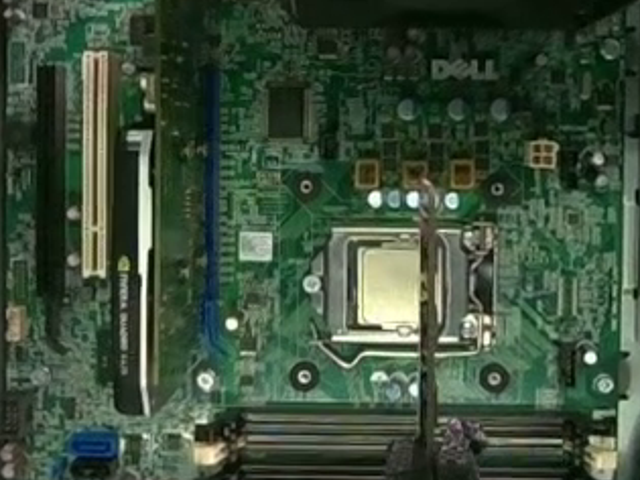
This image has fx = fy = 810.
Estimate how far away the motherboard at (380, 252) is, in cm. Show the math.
Actual size ≈ 24.3 cm
Opposite edges: (8, 250), (619, 254)
Apparent size = √((619 - 8)² + (254 - 250)²) = 611 px
Distance from the camera = focal length · actual size / apparent size = 810 · 24.3 / 611 = 32.2 cm
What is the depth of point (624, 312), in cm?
32.7
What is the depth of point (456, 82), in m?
0.32
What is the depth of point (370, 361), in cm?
32.0
